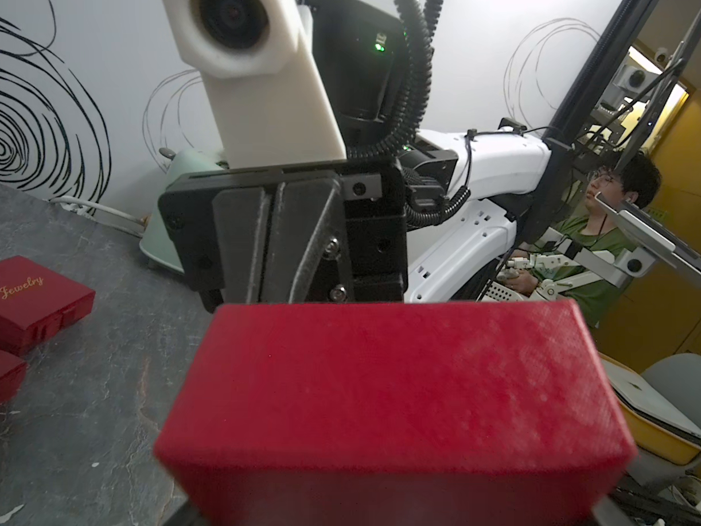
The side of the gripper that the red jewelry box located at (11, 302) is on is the left.
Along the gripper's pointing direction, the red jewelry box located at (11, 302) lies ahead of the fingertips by twenty-three centimetres.
